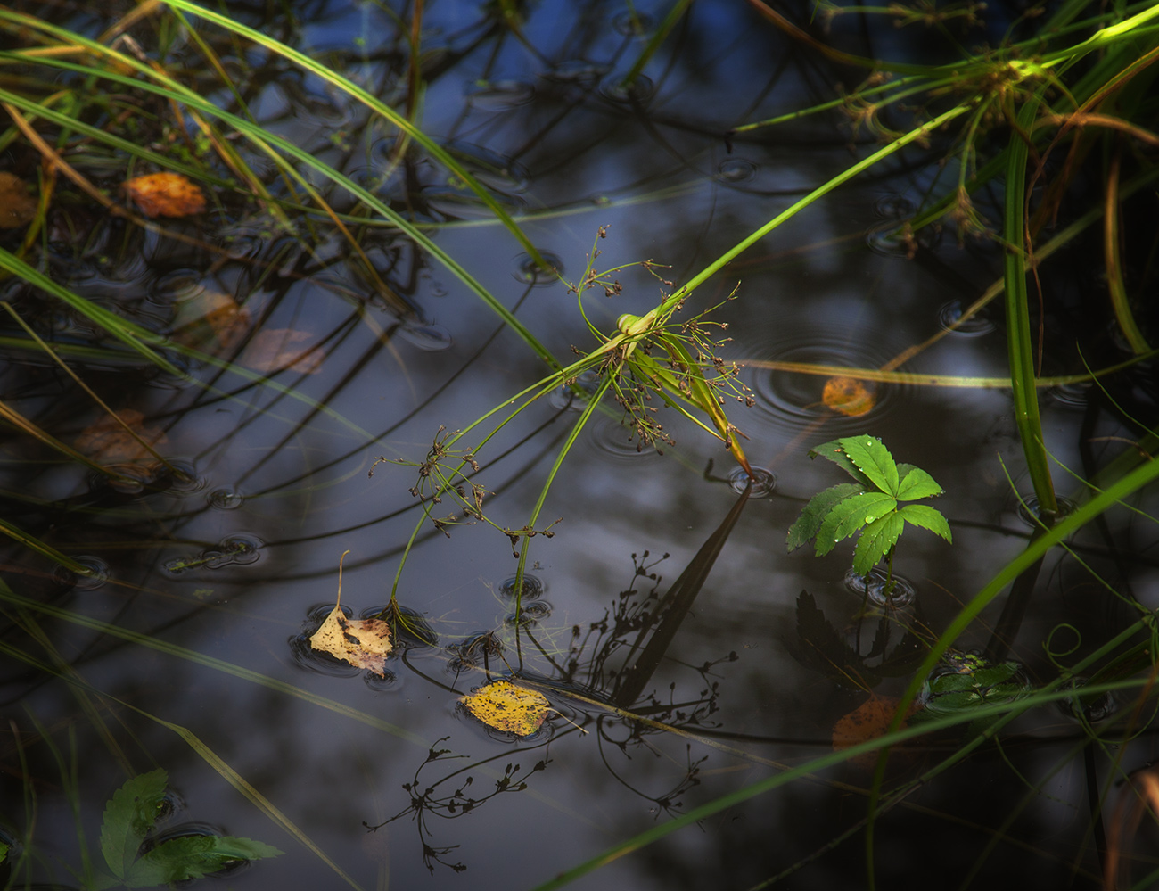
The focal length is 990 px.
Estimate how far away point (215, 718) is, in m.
0.488
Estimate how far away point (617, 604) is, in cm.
52.7
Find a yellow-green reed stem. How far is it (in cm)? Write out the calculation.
Location: (1023, 321)
Endpoints: (1019, 112), (1047, 523)
Apparent span = √((1047 − 1019)² + (523 − 112)²) = 412 px
Physical span ≈ 21.7 cm
Depth = focal length × physical span ÷ apparent span = 990 × 21.7 ÷ 412 = 52.1 cm
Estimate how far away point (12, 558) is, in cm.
54.0
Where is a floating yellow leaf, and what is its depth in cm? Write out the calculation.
Location: (354, 637)
Endpoints: (331, 610), (385, 677)
Apparent span = √((385 − 331)² + (677 − 610)²) = 86 px
Physical span ≈ 4.4 cm
Depth = focal length × physical span ÷ apparent span = 990 × 4.4 ÷ 86 = 50.7 cm
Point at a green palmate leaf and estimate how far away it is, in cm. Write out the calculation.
Location: (130, 820)
Endpoints: (109, 869), (152, 771)
Apparent span = √((152 − 109)² + (869 − 771)²) = 107 px
Physical span ≈ 5.0 cm
Depth = focal length × physical span ÷ apparent span = 990 × 5.0 ÷ 107 = 46.3 cm
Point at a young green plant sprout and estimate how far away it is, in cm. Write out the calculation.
Location: (867, 505)
Endpoints: (788, 532), (934, 482)
Apparent span = √((934 − 788)² + (532 − 482)²) = 154 px
Physical span ≈ 7.8 cm
Depth = focal length × physical span ÷ apparent span = 990 × 7.8 ÷ 154 = 50.1 cm
